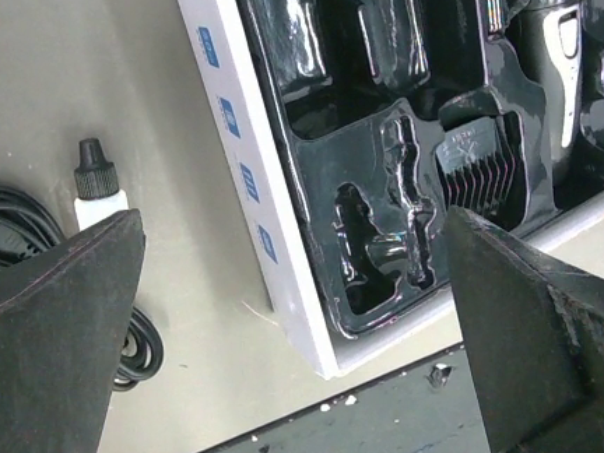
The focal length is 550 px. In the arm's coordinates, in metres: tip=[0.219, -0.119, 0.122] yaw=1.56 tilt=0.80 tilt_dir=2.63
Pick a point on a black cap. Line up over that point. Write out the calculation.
Black cap: at (95, 174)
Going straight down, the gripper lands at: (187, 154)
Offset right in the image ≈ -0.041 m
Offset up in the image ≈ -0.001 m
Image right, in the arm's axes = (cos(yaw), sin(yaw)) = (cos(1.56), sin(1.56)) = (0.011, 1.000)
Image up, in the arm's axes = (-sin(yaw), cos(yaw)) = (-1.000, 0.011)
Move = offset right * image right + offset up * image up = -0.041 * (0.011, 1.000) + (-0.001) * (-1.000, 0.011) = (0.001, -0.041) m
New position = tip + move = (0.219, -0.119) + (0.001, -0.041) = (0.220, -0.160) m
Distance to move = sqrt(0.001^2 + (-0.041)^2) = 0.041 m
Lined up before moving (within 0.02 m)? 0.041 >= 0.02, so no
